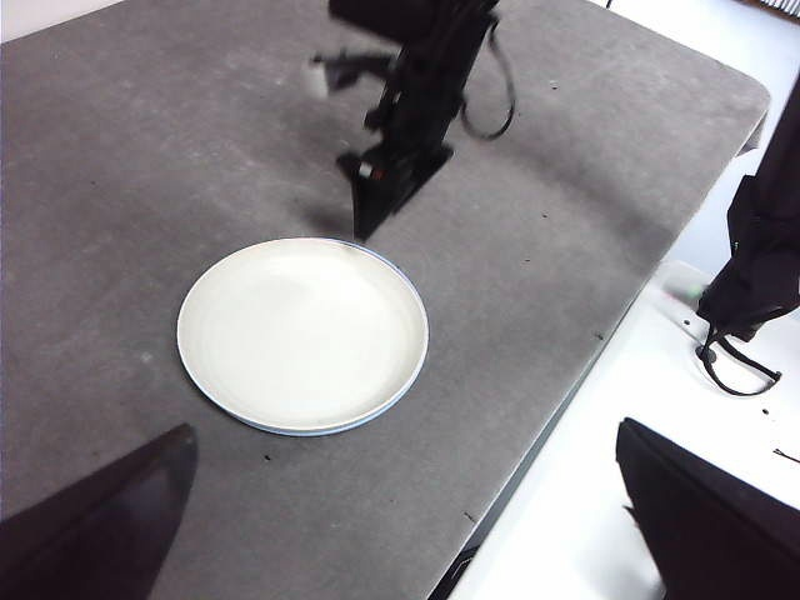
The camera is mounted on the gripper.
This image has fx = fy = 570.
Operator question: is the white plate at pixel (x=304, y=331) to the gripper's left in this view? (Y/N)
Y
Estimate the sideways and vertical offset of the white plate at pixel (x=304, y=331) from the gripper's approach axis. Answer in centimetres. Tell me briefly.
Move the gripper 9.4 cm left and 13.1 cm down.
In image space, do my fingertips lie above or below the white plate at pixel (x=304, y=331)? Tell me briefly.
In the picture, the fingertips are below the white plate at pixel (x=304, y=331).
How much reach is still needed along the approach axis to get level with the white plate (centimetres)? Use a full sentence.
Along the gripper's pointing direction, the white plate lies ahead of the fingertips by 35.6 cm.
